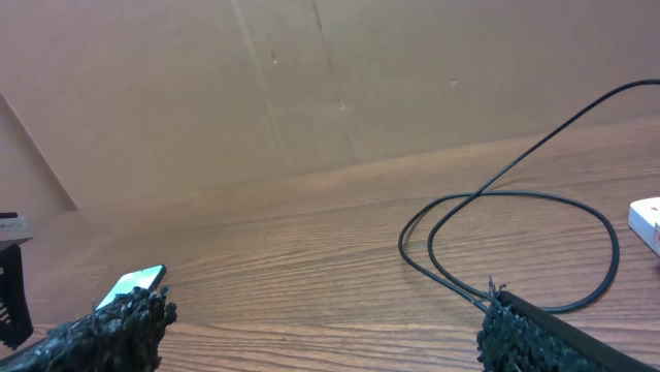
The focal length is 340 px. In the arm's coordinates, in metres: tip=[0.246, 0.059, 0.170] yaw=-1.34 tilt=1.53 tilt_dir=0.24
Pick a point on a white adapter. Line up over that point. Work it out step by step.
White adapter: at (645, 208)
Where the gripper would land: below the image
Gap right in the image: about 0.251 m
Gap up in the image: about 0.190 m
Image right, in the arm's axes = (cos(yaw), sin(yaw)) = (cos(-1.34), sin(-1.34)) = (0.229, -0.973)
Image up, in the arm's axes = (-sin(yaw), cos(yaw)) = (0.973, 0.229)
Move = gap right * image right + gap up * image up = 0.251 * (0.229, -0.973) + 0.190 * (0.973, 0.229) = (0.242, -0.201) m
New position = tip + move = (0.246, 0.059) + (0.242, -0.201) = (0.488, -0.142) m
Length of the move = sqrt(0.242^2 + (-0.201)^2) = 0.315 m
Lined up to begin with (within 0.02 m)? 0.315 >= 0.02, so no
